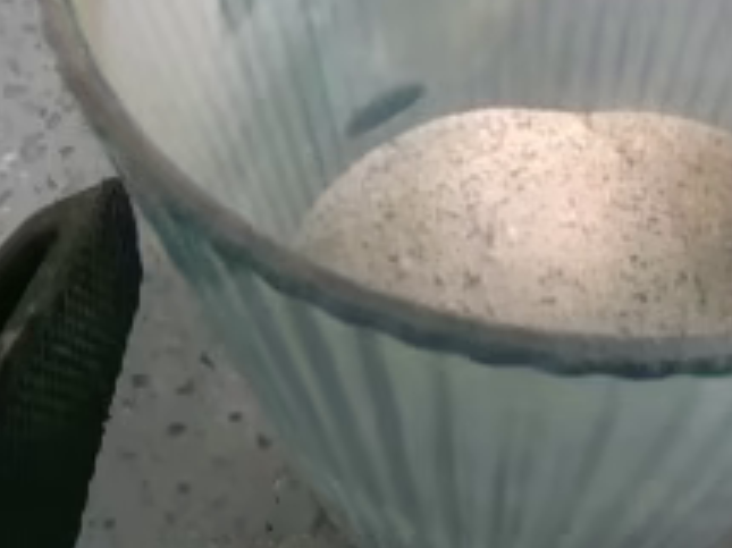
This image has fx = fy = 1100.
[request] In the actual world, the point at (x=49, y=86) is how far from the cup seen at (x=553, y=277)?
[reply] 4.1 inches
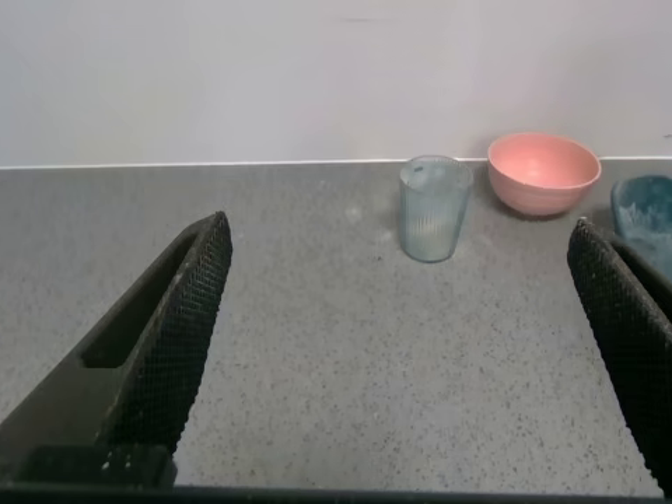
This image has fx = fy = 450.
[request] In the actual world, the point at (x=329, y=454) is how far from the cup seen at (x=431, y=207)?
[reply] 10.8 inches
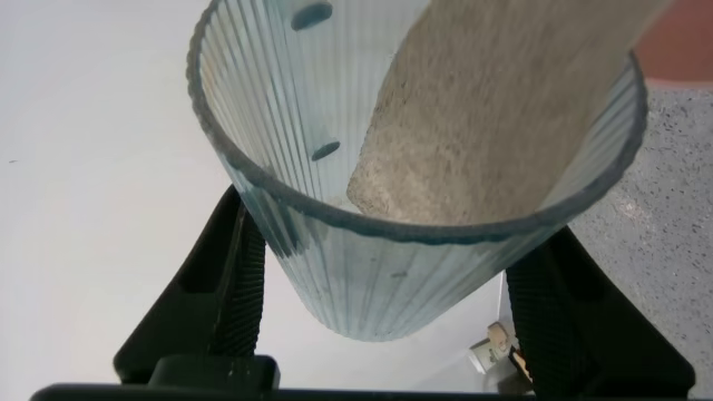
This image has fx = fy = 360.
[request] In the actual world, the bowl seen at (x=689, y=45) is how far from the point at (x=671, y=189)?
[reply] 6.3 inches
